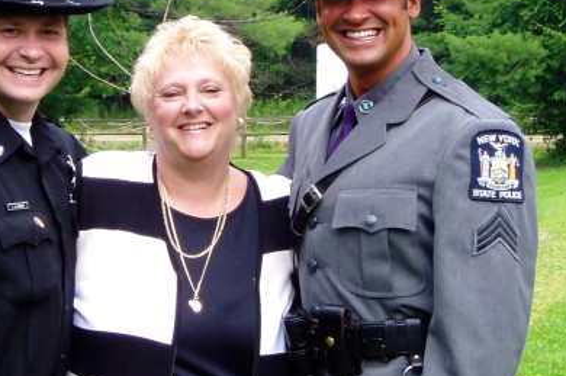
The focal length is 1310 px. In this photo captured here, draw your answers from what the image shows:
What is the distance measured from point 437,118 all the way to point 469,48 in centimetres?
2870

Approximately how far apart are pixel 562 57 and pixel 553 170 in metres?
3.69

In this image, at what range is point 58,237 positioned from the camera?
319 cm

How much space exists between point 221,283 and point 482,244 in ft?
2.21

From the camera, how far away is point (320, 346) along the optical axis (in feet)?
10.1

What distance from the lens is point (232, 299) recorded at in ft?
10.4

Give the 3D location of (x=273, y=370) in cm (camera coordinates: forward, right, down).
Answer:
(319, -2, 44)

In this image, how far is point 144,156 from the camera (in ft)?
11.2

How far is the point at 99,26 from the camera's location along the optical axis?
28.4 meters

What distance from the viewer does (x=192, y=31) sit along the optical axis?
329cm

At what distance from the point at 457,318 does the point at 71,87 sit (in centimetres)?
2671

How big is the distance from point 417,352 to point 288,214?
560 mm

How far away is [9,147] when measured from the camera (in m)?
3.18

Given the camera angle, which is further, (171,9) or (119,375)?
(171,9)

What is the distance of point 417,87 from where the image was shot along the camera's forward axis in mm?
3202

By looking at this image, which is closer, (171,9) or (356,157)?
(356,157)

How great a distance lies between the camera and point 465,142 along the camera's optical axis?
116 inches

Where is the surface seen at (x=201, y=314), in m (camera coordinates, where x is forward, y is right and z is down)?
(3.15, -0.20, 0.30)

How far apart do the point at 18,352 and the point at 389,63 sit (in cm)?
114

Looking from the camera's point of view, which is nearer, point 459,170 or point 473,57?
point 459,170

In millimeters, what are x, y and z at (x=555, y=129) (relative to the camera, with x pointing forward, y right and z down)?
(31867, 6511, -1394)
